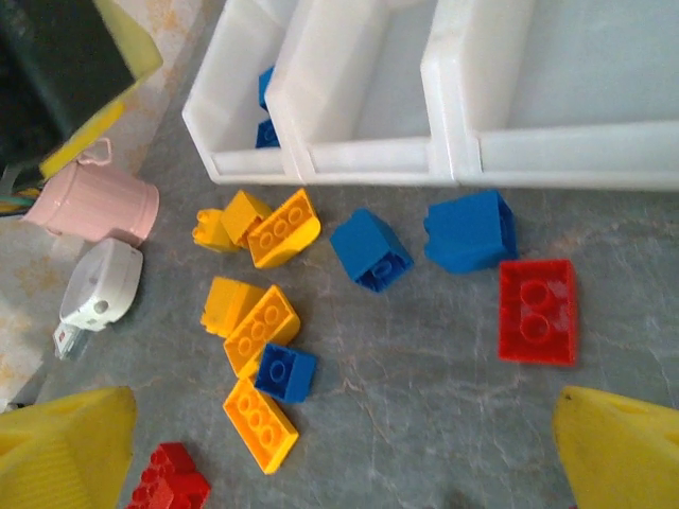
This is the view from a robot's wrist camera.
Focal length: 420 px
**Question:** Out of pixel [448, 48] and pixel [305, 319], which is closer in?
**Answer:** pixel [448, 48]

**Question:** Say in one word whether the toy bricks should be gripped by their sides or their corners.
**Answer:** Sides

**Question:** Checking: how far is the small blue brick at [284, 371] from my camera right now (centimetres)? Digits only.
**Answer:** 27.2

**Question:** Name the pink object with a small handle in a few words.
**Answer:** A pink cup or jug

**Question:** What distance is the red brick at [538, 310] from the camera at (centimetres)? Digits only.
**Answer:** 19.4

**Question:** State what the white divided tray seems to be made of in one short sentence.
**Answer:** It seems to be made of plastic.

